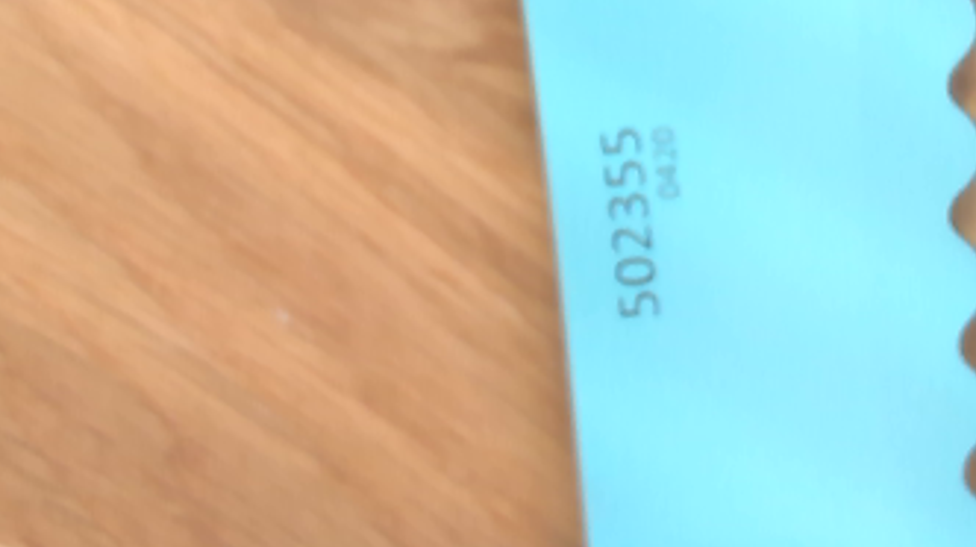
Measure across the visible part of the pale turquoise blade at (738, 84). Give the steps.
Real size ≈ 3.3 cm
Endpoints: (540, 102), (956, 66)
Size in the image = √((956 − 540)² + (102 − 66)²) = 418 px
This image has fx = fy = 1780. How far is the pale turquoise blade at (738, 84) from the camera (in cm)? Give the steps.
Depth = focal length × real size ÷ size in the image = 1780 × 3.3 ÷ 418 = 14.1 cm
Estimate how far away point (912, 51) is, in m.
0.140
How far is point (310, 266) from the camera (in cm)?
14.2
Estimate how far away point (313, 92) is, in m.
0.142
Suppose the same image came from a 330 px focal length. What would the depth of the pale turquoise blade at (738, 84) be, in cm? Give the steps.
Depth = focal length × real size ÷ size in the image = 330 × 3.3 ÷ 418 = 2.6 cm
